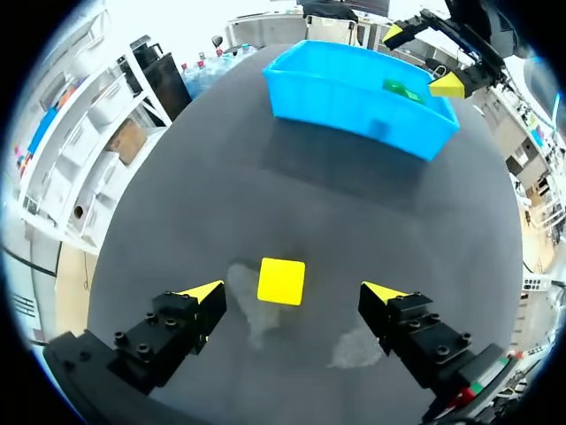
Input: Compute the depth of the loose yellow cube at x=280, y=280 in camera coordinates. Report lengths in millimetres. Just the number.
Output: 122
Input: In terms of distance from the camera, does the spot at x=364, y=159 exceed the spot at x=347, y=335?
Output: Yes.
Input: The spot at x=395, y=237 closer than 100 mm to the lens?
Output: No.
